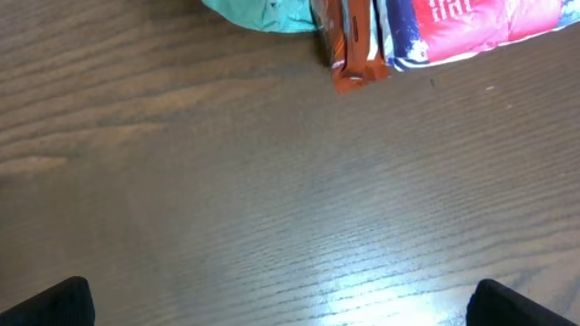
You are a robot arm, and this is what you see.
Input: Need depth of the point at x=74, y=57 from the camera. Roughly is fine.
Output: Roughly 267 mm.
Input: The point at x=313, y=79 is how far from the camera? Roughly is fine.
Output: Maybe 266 mm.
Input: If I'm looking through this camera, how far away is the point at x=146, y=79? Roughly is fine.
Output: I'd estimate 268 mm.
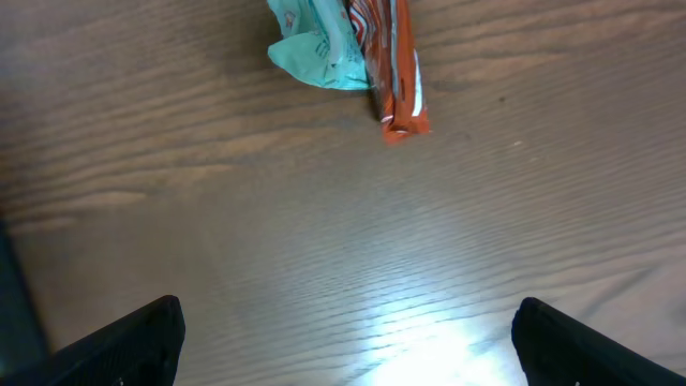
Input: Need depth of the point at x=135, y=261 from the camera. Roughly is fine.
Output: Roughly 277 mm.
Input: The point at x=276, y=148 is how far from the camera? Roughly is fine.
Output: Maybe 271 mm.
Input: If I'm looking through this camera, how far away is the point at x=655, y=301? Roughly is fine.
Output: I'd estimate 272 mm.
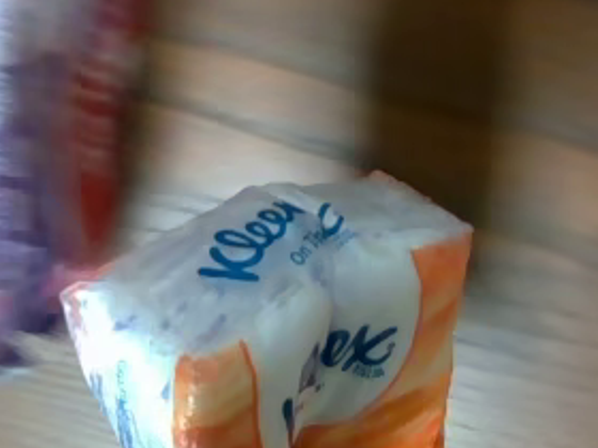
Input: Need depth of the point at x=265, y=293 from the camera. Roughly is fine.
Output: Roughly 80 mm.
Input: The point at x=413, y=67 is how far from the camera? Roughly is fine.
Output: Maybe 137 mm.
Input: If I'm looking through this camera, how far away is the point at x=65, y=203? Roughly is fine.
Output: I'd estimate 126 mm.
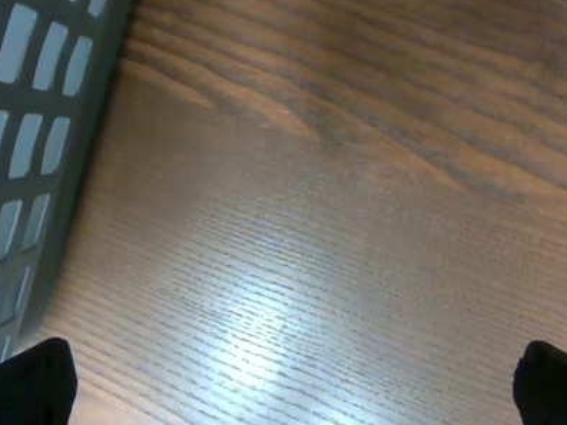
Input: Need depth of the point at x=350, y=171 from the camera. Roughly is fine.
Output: Roughly 241 mm.
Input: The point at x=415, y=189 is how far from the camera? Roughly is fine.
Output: Maybe 237 mm.
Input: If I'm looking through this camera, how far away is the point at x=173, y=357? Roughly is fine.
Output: I'd estimate 264 mm.
